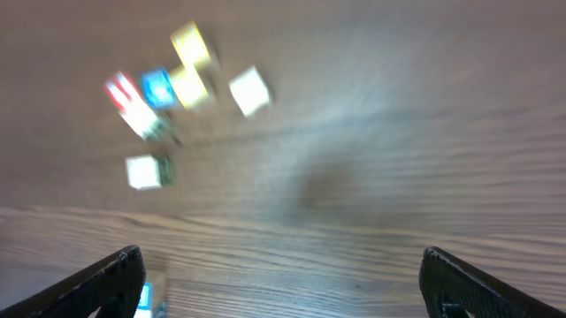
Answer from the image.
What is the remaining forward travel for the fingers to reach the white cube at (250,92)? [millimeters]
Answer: 206
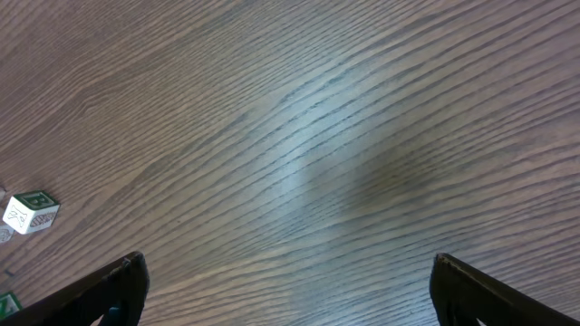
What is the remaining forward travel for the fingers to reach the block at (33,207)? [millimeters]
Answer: 174
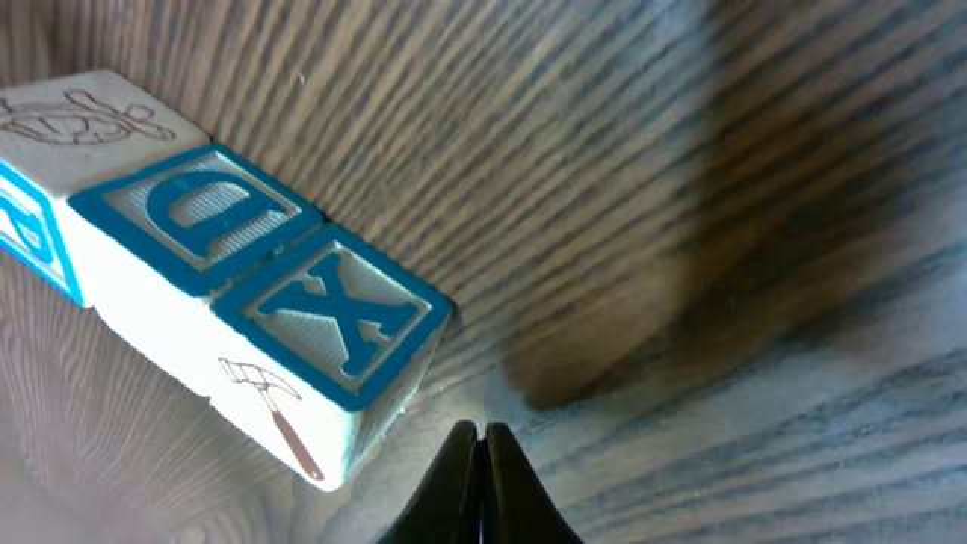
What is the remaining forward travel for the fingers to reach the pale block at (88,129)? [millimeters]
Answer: 17
